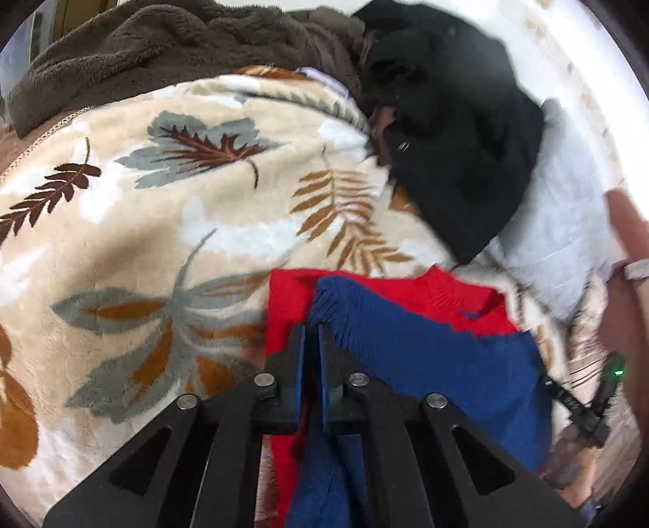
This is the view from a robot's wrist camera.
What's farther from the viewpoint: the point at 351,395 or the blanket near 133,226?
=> blanket near 133,226
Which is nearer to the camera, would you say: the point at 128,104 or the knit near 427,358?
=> knit near 427,358
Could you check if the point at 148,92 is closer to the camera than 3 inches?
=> no
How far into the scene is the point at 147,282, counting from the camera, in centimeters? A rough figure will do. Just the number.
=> 13
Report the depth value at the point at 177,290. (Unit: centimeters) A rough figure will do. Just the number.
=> 13
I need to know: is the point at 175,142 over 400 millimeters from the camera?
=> no
